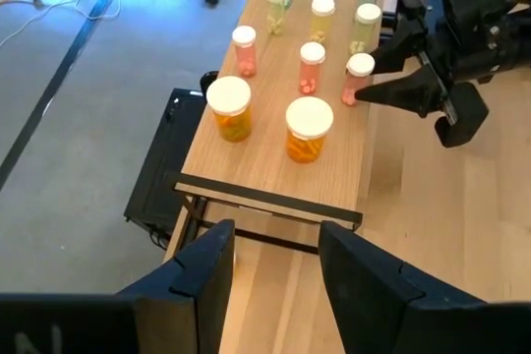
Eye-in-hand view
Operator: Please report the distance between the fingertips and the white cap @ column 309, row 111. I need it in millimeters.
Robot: 237mm.
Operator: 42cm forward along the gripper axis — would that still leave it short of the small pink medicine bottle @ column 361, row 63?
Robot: No.
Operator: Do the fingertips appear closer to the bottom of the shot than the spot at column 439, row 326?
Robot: No.
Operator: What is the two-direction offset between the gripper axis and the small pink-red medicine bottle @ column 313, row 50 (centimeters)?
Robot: Right by 6.2cm, up by 7.1cm.
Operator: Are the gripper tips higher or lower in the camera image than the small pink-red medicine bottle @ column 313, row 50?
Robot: Lower.
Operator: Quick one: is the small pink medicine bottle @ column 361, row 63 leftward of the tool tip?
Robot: No.
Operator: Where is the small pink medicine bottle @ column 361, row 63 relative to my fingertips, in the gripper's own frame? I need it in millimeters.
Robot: Right by 113mm, up by 57mm, forward by 277mm.
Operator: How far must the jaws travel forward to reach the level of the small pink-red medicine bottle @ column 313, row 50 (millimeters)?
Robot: 295mm.
